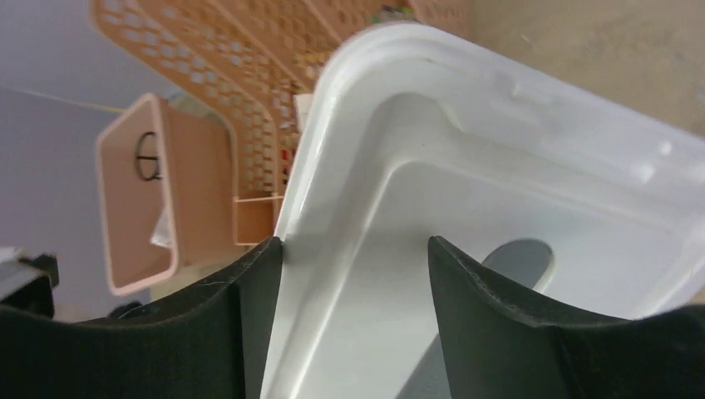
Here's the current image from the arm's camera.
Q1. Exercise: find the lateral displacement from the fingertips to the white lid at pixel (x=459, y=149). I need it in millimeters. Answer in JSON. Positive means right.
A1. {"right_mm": 39}

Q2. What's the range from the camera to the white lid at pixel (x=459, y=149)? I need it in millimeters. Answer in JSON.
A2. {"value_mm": 136}

